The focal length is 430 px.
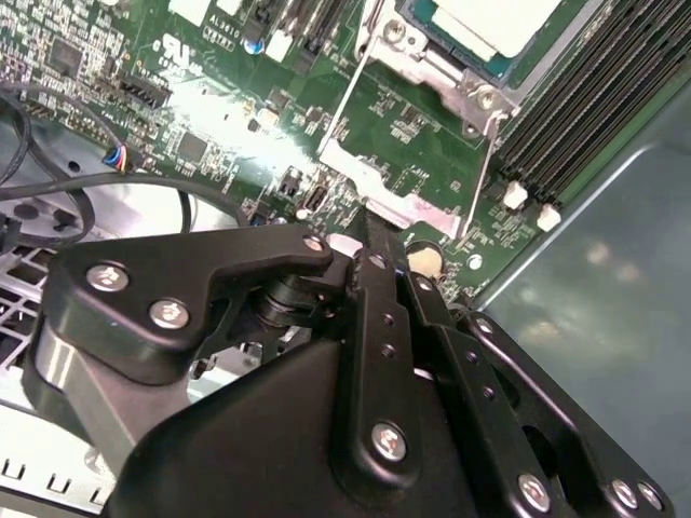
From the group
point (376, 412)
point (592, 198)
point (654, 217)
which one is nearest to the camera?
point (376, 412)

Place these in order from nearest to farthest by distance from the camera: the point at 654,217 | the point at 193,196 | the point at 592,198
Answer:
the point at 654,217, the point at 592,198, the point at 193,196

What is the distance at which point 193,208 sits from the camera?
0.730 ft

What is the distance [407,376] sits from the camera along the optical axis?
3.12 inches

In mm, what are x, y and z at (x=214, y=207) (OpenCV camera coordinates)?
(-63, -24, 208)

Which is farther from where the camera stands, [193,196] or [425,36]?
[193,196]

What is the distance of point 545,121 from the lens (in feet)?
0.60

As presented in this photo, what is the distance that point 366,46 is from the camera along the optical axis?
0.557 feet

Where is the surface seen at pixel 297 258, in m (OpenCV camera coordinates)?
(-0.011, 0.000, 0.105)

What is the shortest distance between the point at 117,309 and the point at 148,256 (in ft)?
0.05

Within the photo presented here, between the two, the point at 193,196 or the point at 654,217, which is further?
the point at 193,196

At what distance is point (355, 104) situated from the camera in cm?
18.4

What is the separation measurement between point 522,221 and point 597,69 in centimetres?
7.2

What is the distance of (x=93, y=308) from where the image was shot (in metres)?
0.06

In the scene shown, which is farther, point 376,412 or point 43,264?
point 43,264

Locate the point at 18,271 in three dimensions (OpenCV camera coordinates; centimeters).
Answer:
(-15.1, 0.7, 19.7)

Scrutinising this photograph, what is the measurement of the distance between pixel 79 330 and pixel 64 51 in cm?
16.2

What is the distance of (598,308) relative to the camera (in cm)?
17.7

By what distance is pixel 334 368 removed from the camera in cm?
8.2

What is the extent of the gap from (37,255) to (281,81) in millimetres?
148

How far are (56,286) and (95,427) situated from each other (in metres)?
0.02

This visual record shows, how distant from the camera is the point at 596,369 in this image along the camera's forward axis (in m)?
0.20

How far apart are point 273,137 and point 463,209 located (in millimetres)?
97
